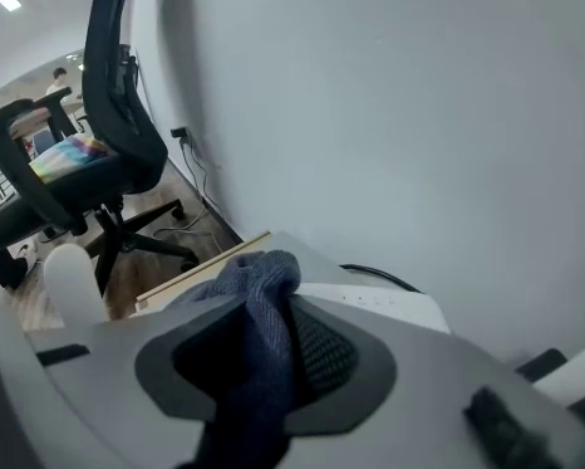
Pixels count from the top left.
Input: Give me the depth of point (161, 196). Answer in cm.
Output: 103.7 centimetres
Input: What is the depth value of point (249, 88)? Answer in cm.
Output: 23.7 centimetres
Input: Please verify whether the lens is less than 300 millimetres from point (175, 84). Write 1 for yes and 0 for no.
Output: 0
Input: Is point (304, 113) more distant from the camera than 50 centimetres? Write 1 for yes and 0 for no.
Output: 0
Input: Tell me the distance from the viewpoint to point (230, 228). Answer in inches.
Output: 27.3 inches
